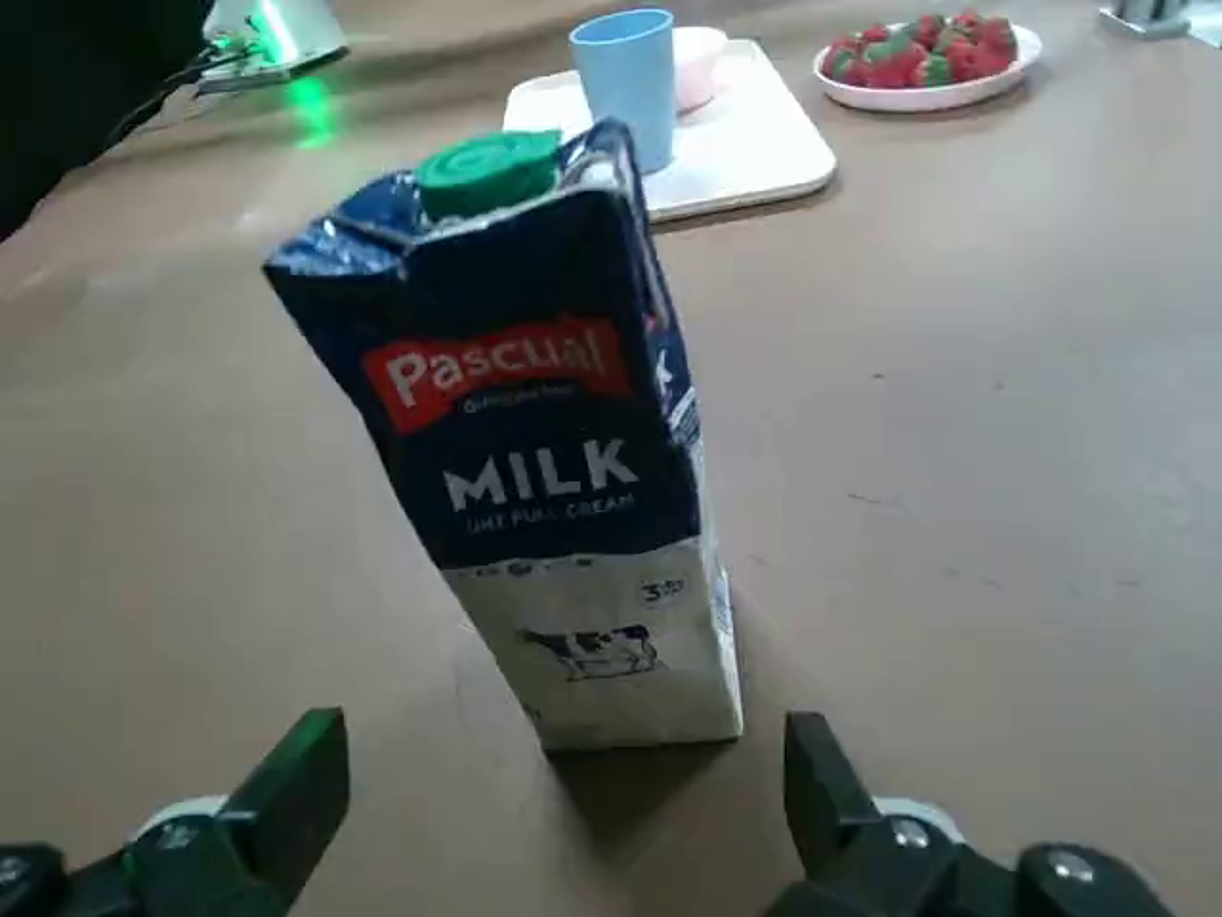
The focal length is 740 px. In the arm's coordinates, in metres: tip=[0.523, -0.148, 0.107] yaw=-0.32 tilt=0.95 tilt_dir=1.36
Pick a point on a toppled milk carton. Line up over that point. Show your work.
Toppled milk carton: pixel (482, 297)
Spot straight below the gripper: (643, 886)
Error right in the image ≈ -0.003 m
Error up in the image ≈ 0.043 m
Image right, in the arm's axes = (cos(yaw), sin(yaw)) = (cos(-0.32), sin(-0.32)) = (0.949, -0.315)
Image up, in the arm's axes = (-sin(yaw), cos(yaw)) = (0.315, 0.949)
Move = error right × image right + error up × image up = -0.003 × (0.949, -0.315) + 0.043 × (0.315, 0.949) = (0.011, 0.042) m
Target = tip + move = (0.523, -0.148) + (0.011, 0.042) = (0.534, -0.106) m
Length of the move = √(0.011² + 0.042²) = 0.043 m
Lined up before moving (within 0.02 m)? 0.043 ≥ 0.02, so no
